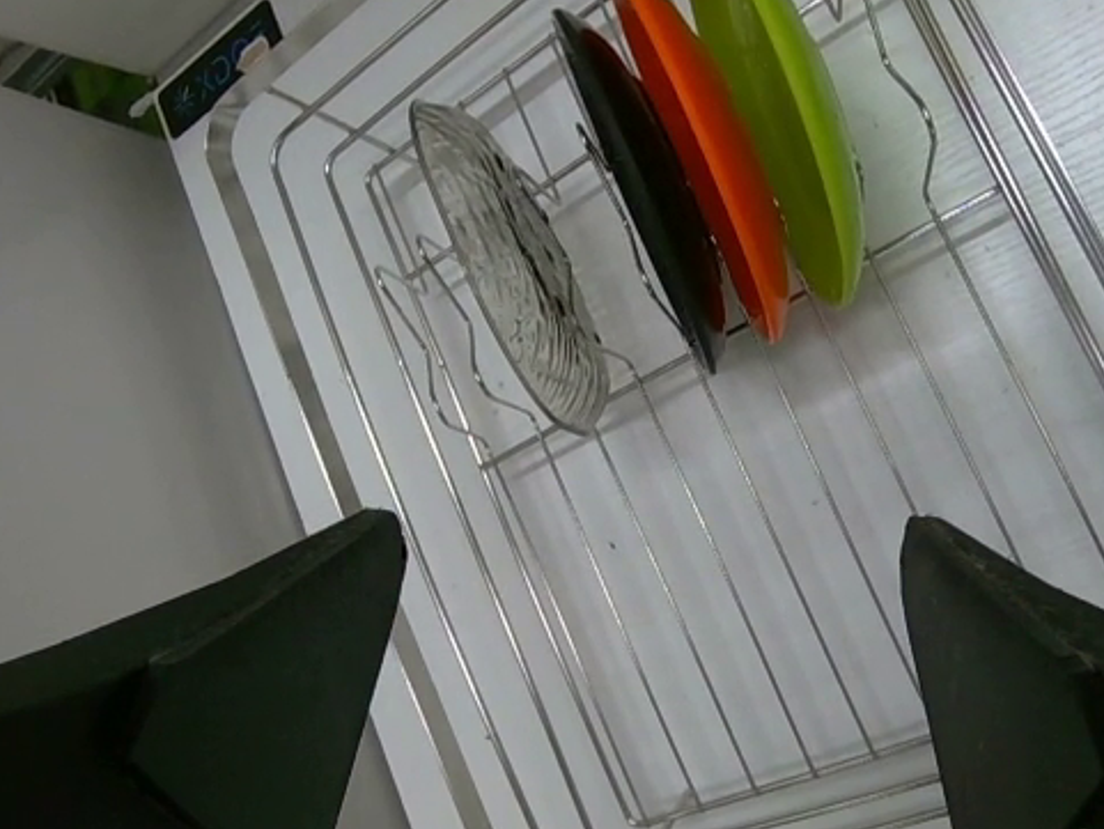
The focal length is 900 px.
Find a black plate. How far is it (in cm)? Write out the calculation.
Location: (632, 138)
Edges: (579, 22), (724, 345)
Size in the image = √((724 − 579)² + (345 − 22)²) = 354 px
True size ≈ 12.1 cm
Depth = focal length × true size ÷ size in the image = 900 × 12.1 ÷ 354 = 30.8 cm
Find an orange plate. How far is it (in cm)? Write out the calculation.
Location: (682, 81)
Edges: (679, 158), (744, 129)
Size in the image = √((744 − 679)² + (158 − 129)²) = 71 px
True size ≈ 2.3 cm
Depth = focal length × true size ÷ size in the image = 900 × 2.3 ÷ 71 = 29.2 cm
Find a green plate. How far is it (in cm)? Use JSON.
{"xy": [749, 21], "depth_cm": 27.7}
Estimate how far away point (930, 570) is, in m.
0.13
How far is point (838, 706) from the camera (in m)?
0.42
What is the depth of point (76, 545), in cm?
46.6
